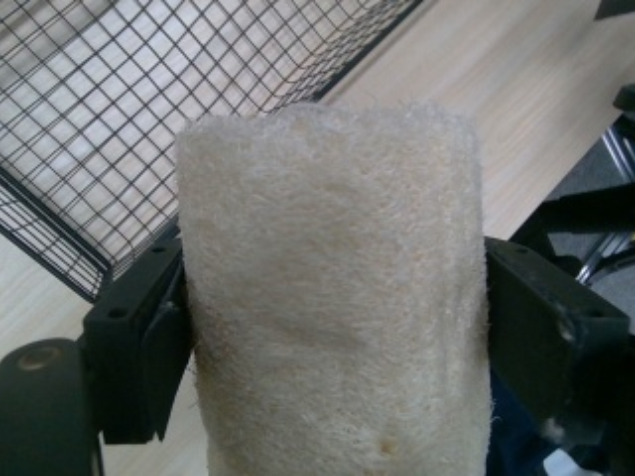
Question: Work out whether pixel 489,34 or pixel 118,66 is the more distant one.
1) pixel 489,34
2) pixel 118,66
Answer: 1) pixel 489,34

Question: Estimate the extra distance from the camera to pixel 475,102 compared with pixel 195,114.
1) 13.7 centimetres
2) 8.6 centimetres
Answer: 2) 8.6 centimetres

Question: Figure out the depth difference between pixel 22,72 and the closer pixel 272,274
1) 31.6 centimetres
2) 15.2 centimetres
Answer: 2) 15.2 centimetres

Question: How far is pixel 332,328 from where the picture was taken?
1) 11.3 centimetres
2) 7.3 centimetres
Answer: 2) 7.3 centimetres

